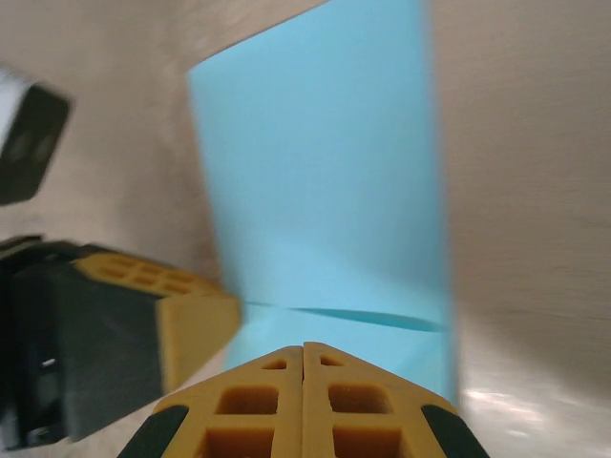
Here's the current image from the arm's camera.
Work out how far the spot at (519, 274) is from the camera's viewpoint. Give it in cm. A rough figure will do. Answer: 9cm
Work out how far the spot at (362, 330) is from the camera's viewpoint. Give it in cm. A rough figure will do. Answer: 12cm
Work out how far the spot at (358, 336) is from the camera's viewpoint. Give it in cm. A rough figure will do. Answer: 13cm
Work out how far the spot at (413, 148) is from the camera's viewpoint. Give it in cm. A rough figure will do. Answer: 10cm
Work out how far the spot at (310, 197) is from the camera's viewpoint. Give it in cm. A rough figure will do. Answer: 13cm
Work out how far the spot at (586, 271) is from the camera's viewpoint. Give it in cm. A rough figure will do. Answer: 8cm
